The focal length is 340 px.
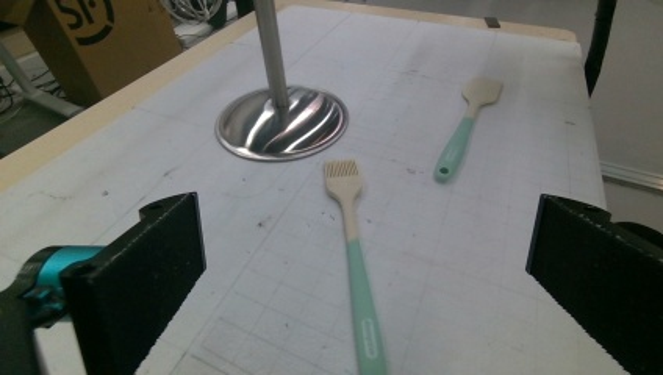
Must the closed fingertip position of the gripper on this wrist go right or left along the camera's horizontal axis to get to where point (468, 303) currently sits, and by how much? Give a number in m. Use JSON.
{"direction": "right", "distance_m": 0.082}

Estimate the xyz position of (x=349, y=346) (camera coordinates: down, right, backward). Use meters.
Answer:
(0.098, 0.011, -0.210)

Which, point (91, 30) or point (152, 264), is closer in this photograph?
point (152, 264)

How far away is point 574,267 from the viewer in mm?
80

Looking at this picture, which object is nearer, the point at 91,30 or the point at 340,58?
the point at 340,58

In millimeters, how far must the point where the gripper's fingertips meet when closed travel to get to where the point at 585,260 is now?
61

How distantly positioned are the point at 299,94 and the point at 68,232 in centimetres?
26.6

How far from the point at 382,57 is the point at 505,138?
0.725ft

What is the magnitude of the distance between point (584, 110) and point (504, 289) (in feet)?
0.90

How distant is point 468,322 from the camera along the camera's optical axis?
8.58 inches

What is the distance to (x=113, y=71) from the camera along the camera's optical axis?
1.49 metres

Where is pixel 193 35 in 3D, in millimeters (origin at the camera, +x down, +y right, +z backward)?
(-940, -855, -2080)

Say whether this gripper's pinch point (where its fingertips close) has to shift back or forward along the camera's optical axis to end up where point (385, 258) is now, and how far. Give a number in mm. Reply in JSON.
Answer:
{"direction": "forward", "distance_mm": 140}

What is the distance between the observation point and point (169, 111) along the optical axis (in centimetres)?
40.4

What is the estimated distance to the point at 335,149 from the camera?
1.135 ft

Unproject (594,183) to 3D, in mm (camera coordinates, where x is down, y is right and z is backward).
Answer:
(-4, 236, -302)

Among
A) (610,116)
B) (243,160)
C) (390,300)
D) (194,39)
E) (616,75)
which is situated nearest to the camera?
(390,300)

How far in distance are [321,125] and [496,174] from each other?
0.18 metres

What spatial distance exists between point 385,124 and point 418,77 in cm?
11.6

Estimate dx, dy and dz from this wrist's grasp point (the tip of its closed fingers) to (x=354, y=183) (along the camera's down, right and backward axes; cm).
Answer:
(-1.1, 1.0, -18.8)

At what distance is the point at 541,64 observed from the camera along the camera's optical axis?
1.520 ft

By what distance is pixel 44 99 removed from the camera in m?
1.52

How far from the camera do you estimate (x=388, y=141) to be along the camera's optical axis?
0.35 meters

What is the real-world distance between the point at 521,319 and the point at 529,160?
170 mm

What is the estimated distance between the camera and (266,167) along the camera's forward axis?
12.92 inches

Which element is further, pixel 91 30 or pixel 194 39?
pixel 194 39

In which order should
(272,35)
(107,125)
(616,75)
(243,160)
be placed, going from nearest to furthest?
(272,35) → (243,160) → (107,125) → (616,75)
